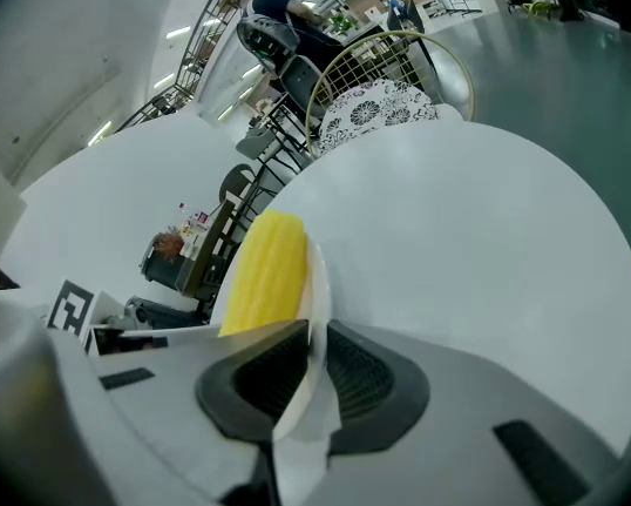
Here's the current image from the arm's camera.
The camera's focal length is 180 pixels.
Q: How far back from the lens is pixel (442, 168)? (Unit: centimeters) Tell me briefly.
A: Relative to the camera, pixel (442, 168) sits at a depth of 12.1 centimeters.
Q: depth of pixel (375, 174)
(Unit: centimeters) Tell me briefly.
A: From where the picture was taken, pixel (375, 174) is about 17.6 centimeters away.
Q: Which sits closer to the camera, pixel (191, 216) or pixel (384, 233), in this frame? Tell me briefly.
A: Looking at pixel (191, 216) and pixel (384, 233), the camera sits closer to pixel (384, 233).
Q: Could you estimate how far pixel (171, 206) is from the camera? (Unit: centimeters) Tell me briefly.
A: The camera sees pixel (171, 206) at a depth of 211.4 centimeters.
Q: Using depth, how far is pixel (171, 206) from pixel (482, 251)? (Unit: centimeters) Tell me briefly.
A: distance from pixel (171, 206) to pixel (482, 251) is roughly 304.3 centimeters
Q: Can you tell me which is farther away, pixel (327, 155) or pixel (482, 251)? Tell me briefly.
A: Of pixel (327, 155) and pixel (482, 251), the more remote from the camera is pixel (327, 155).
